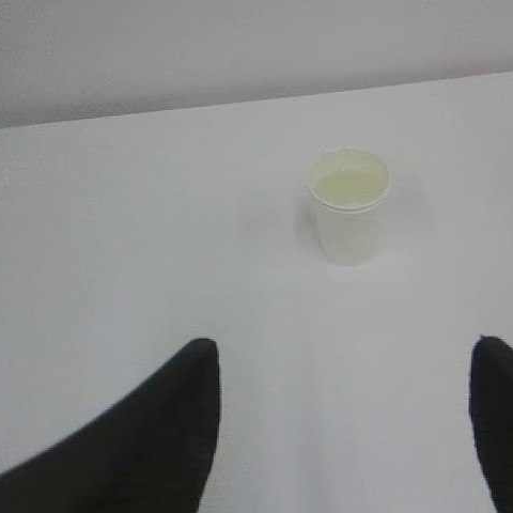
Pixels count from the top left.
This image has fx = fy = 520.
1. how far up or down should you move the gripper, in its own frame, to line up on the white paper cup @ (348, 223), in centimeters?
Down by 6.5 cm.
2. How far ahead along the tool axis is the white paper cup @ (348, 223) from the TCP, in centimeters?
29.1 cm.
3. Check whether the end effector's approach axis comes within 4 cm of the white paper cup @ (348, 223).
no
